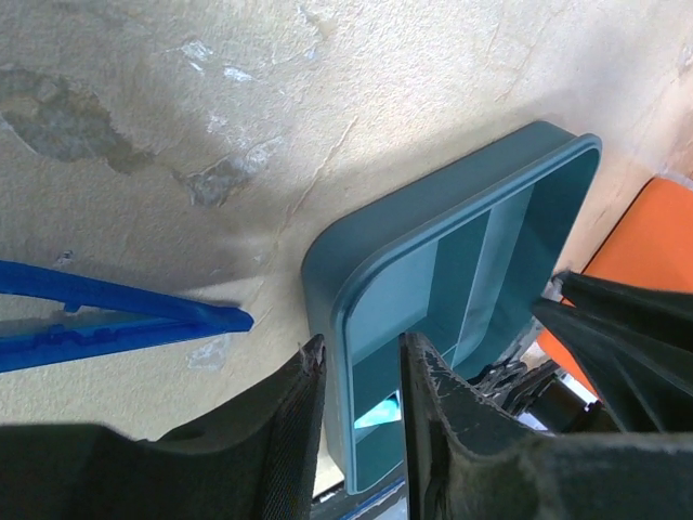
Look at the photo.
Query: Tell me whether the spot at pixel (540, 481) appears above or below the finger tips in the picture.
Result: Below
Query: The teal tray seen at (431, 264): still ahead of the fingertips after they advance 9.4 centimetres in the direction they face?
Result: No
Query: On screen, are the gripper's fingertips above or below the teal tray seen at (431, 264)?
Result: Below
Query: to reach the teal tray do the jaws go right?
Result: Yes
